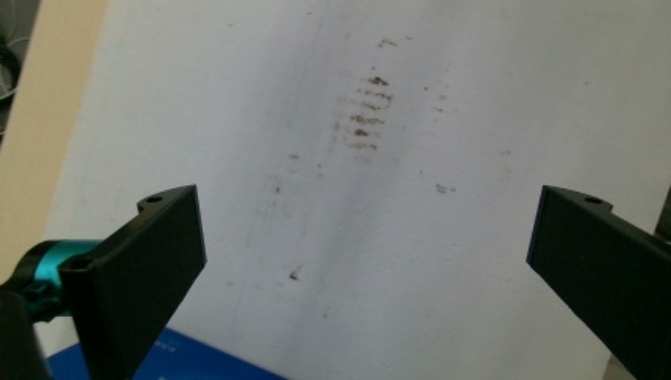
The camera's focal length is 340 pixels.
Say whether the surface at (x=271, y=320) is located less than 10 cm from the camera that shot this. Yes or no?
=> No.
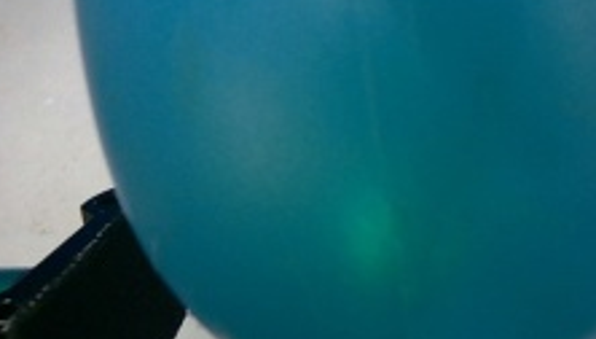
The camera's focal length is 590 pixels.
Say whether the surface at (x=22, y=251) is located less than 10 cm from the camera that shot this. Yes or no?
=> No.
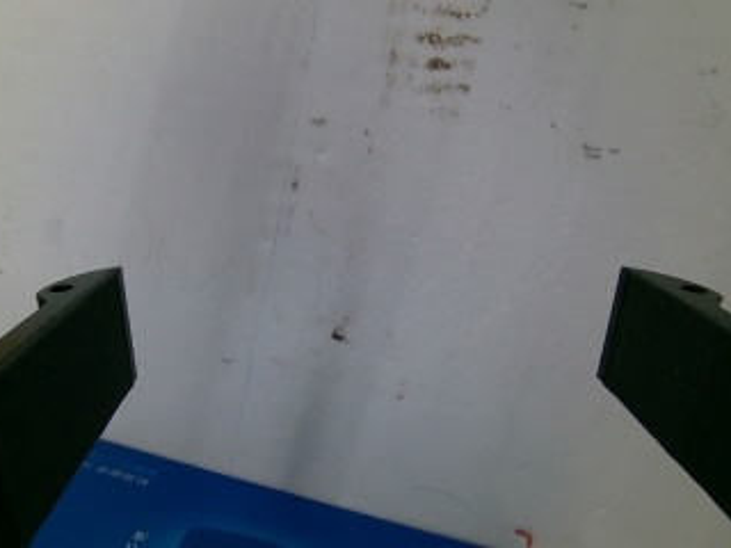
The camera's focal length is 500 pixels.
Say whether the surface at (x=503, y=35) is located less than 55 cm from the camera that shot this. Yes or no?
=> Yes.
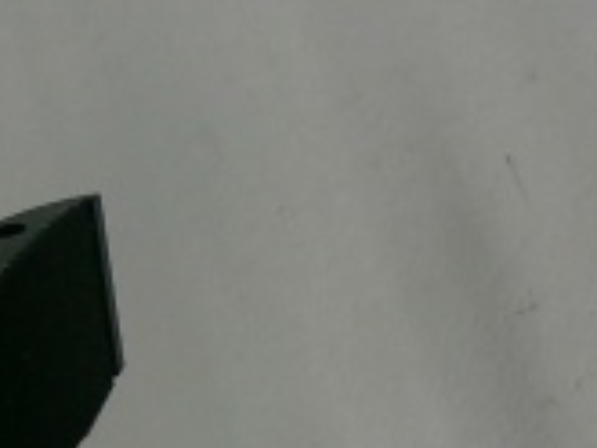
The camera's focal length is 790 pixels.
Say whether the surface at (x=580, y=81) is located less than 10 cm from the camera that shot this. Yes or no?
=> No.
